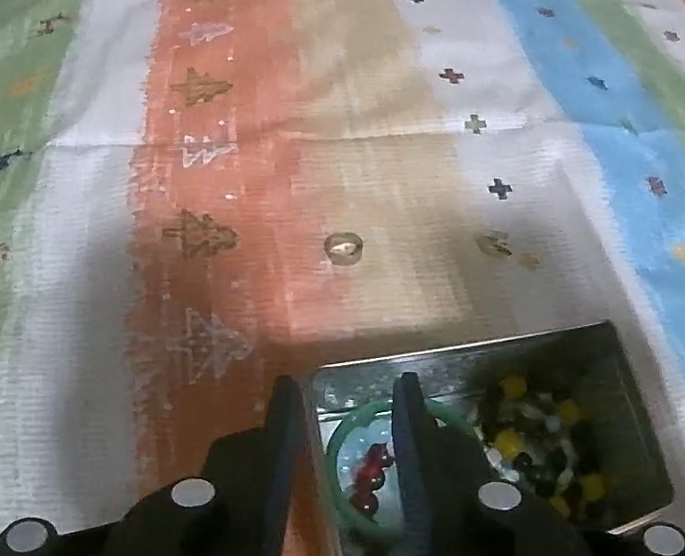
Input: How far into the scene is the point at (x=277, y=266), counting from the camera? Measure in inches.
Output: The point at (x=277, y=266) sits about 11.6 inches away.
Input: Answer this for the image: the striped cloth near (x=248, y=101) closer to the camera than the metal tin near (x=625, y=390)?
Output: no
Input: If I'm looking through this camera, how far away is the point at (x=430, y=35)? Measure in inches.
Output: Its depth is about 16.8 inches.
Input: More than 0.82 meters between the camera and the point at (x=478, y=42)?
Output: no
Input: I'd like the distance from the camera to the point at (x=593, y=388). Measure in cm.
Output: It's roughly 23.9 centimeters from the lens.
